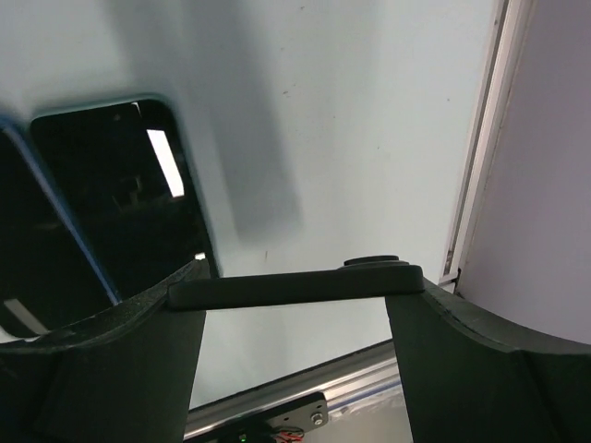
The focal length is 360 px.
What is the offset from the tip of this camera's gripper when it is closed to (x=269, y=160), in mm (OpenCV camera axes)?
(-18, -57, 76)

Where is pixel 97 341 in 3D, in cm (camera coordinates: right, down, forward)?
(-3.8, 2.2, 6.7)

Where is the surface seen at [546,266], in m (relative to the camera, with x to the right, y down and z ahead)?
(0.213, 0.036, 0.308)

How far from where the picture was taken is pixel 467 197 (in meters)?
0.312

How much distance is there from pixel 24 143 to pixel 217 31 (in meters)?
0.107

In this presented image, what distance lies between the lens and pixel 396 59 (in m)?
0.214

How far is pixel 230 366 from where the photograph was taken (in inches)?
13.41

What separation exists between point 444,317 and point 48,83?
19.3 centimetres

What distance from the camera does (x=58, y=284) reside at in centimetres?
22.1

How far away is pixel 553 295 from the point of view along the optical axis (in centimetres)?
31.1

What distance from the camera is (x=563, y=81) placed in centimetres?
23.8

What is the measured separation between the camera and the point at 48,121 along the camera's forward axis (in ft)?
0.552

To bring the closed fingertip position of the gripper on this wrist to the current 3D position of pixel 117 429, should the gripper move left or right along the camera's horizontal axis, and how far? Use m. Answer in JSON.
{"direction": "left", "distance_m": 0.038}

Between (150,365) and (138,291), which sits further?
(138,291)

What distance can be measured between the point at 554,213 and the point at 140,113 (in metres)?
0.303

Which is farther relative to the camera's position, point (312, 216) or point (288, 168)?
point (312, 216)

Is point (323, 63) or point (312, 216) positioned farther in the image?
point (312, 216)

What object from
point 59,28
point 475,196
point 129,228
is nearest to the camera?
point 59,28

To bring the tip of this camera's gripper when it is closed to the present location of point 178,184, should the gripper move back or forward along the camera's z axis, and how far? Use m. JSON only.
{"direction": "forward", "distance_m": 0.059}

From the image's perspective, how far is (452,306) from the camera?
0.092 m

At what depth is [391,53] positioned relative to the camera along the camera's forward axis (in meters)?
0.211

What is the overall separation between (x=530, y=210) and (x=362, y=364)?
0.783 ft

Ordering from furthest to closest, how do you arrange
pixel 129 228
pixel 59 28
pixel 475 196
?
pixel 475 196
pixel 129 228
pixel 59 28

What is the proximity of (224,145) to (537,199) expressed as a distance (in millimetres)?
252

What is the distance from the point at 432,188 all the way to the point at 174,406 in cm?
24.6

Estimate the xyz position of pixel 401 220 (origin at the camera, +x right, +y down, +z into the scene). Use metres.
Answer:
(0.083, -0.004, 0.296)

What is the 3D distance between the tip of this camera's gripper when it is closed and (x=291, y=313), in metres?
0.184
